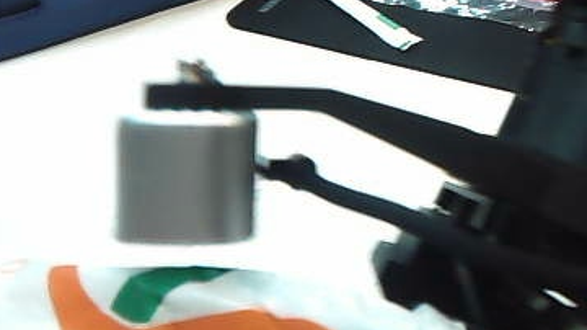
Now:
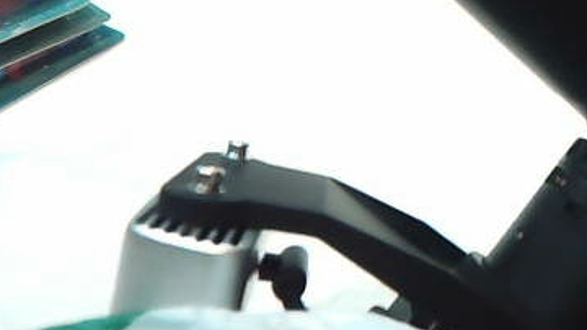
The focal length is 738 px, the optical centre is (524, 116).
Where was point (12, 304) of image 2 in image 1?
out of view
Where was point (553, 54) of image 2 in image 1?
moved
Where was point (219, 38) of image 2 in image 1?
[64, 163]
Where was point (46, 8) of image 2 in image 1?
out of view
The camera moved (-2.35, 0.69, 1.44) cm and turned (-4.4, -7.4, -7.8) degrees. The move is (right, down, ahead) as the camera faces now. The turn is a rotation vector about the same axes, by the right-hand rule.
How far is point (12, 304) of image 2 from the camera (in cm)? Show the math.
Match in image 1: out of view, so can't triangulate
Estimated depth ≈ 29.6 cm
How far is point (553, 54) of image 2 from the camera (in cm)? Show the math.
Match in image 1: it moved, so can't triangulate
Estimated depth ≈ 15.4 cm
